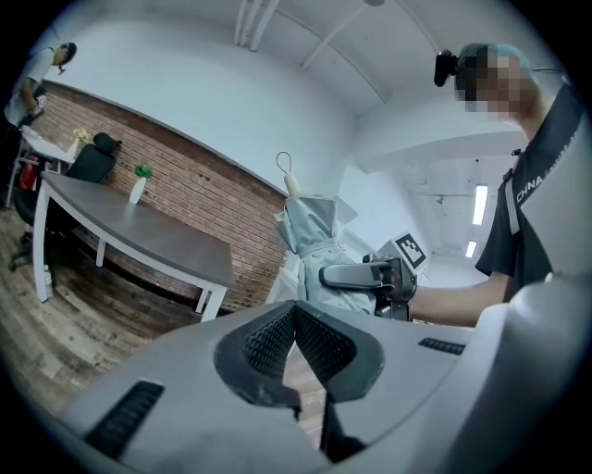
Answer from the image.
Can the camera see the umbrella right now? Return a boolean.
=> true
